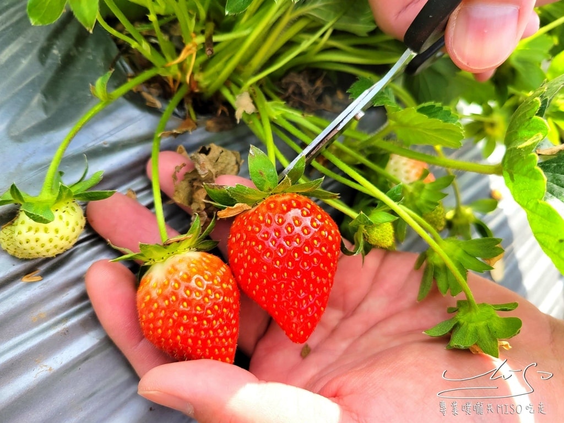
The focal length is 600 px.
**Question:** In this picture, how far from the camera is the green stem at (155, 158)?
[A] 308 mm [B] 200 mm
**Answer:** B

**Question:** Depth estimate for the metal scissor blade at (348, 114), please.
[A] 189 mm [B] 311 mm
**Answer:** A

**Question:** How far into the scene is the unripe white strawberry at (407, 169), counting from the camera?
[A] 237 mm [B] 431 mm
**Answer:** A

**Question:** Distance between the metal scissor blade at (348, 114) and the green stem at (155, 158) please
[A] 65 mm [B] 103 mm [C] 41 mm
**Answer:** A

